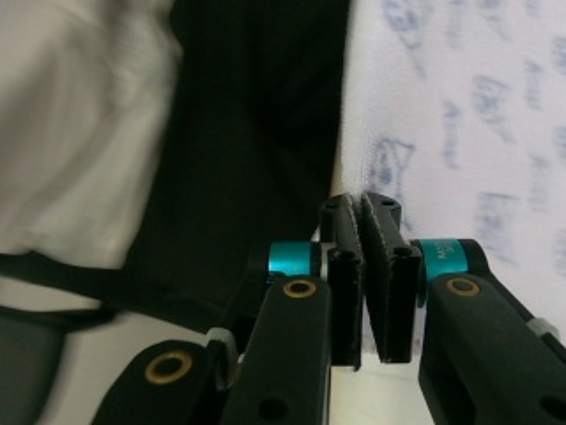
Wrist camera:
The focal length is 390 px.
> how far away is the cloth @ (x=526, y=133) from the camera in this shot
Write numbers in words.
twenty-two centimetres
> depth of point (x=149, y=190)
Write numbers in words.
thirty-nine centimetres
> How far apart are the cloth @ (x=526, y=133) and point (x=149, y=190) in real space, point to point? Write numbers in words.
thirty-two centimetres
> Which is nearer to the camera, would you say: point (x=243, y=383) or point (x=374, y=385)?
point (x=243, y=383)
